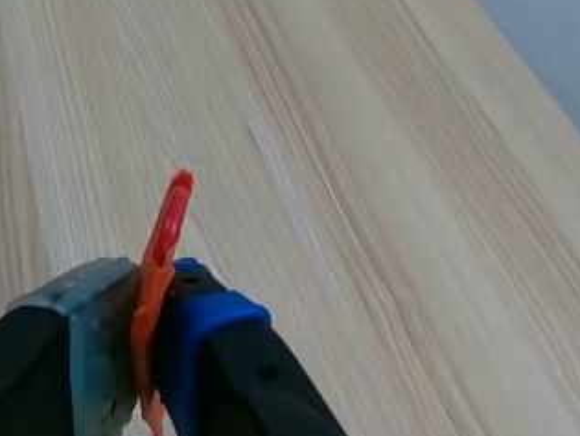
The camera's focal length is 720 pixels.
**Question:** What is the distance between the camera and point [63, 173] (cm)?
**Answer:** 39.2

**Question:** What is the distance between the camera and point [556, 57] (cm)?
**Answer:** 77.9

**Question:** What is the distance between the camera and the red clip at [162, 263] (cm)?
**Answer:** 11.9

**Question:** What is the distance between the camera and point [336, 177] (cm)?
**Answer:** 44.9

